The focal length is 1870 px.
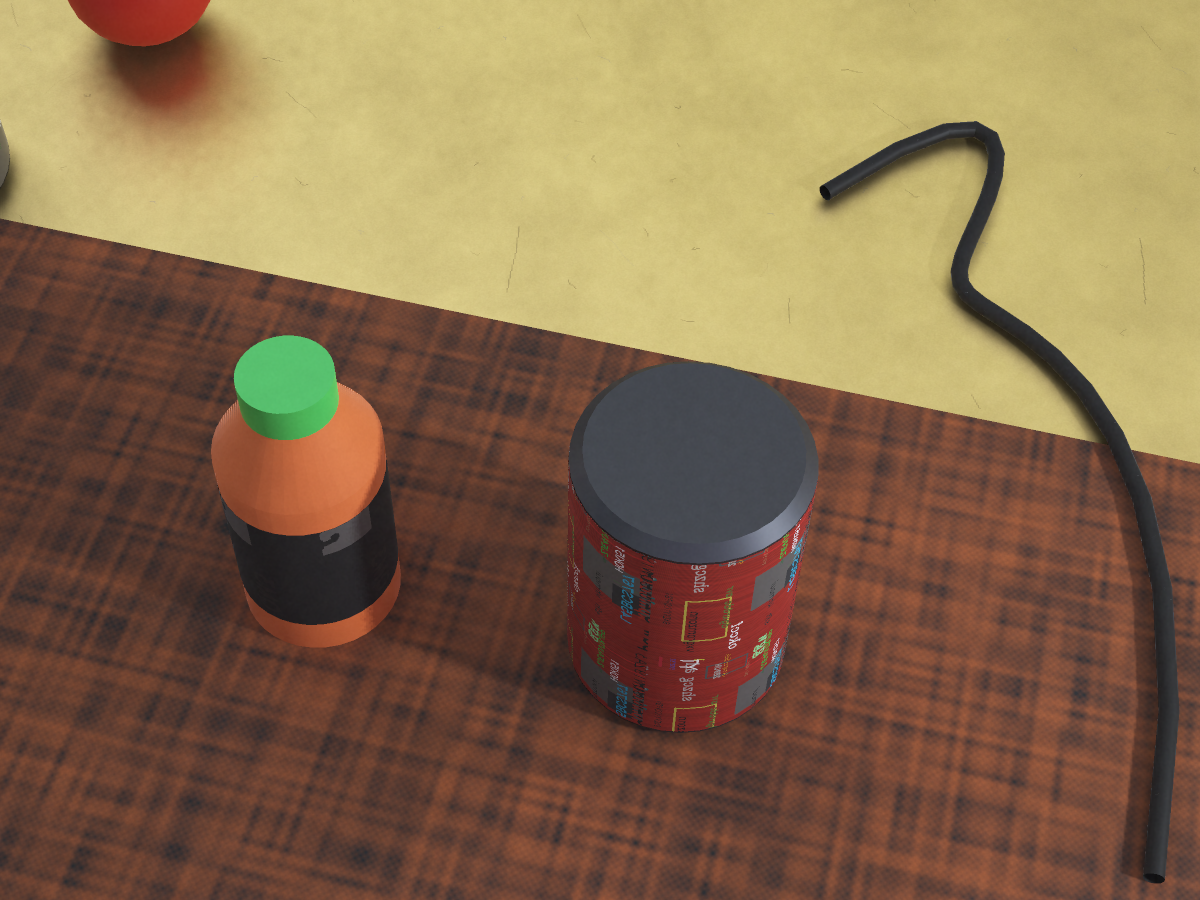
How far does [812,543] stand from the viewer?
66.5 cm

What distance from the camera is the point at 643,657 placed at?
0.58 metres

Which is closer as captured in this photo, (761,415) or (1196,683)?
(761,415)

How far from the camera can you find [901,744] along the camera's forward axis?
0.62m

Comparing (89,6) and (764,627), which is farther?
(89,6)

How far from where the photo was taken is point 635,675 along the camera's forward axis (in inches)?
23.26

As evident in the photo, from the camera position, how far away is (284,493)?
56.9 cm

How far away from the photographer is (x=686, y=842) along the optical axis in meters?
0.60

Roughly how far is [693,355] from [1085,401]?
0.15 meters

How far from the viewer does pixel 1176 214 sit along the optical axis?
76.5 cm

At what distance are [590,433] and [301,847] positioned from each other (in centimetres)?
16.4

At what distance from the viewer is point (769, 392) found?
56.5cm

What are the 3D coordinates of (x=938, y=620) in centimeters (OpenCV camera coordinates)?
(11.7, 5.9, 64.7)

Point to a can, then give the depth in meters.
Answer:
(685, 542), 0.532 meters

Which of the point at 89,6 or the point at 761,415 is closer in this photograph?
the point at 761,415

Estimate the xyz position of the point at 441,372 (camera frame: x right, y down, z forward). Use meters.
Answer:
(-0.060, -0.029, 0.708)

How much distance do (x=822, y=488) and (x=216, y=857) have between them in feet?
0.81

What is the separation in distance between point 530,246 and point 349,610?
0.19 metres
